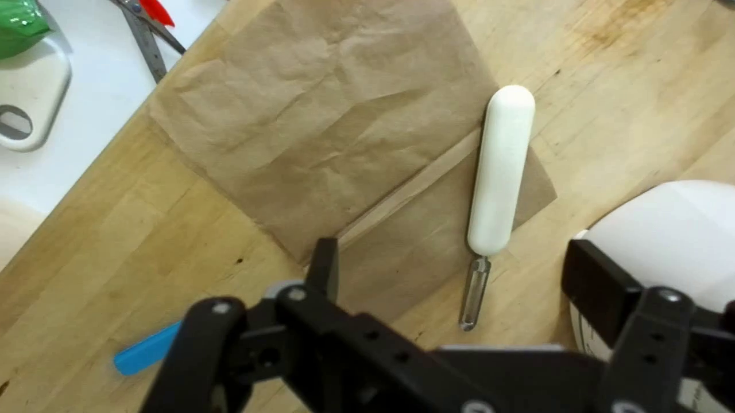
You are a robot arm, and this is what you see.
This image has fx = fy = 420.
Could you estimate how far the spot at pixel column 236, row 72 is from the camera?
Around 0.220 metres.
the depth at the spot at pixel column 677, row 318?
Close to 0.103 metres.
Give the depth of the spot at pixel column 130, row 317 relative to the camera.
About 0.264 metres.
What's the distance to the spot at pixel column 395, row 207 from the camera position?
About 0.269 metres from the camera.
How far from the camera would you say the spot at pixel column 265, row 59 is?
About 0.221 metres from the camera.
